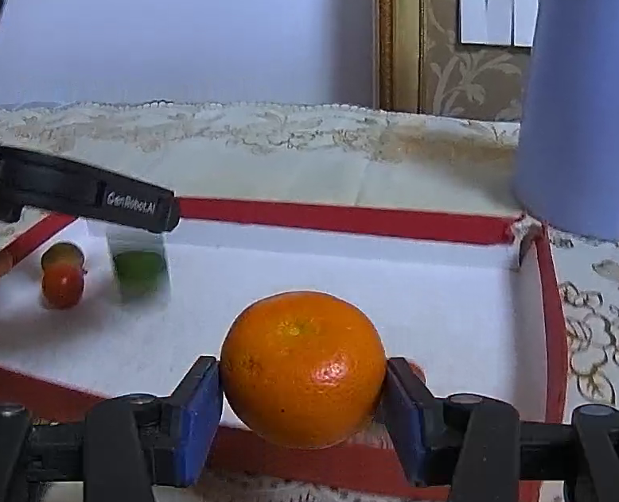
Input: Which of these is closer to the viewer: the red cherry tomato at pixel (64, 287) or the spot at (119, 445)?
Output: spot at (119, 445)
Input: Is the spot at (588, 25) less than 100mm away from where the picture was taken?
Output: no
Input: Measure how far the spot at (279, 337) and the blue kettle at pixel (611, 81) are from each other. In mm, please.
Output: 336
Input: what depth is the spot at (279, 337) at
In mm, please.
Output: 129
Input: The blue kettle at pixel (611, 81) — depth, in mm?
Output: 355
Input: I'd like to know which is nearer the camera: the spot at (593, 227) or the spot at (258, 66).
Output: spot at (593, 227)
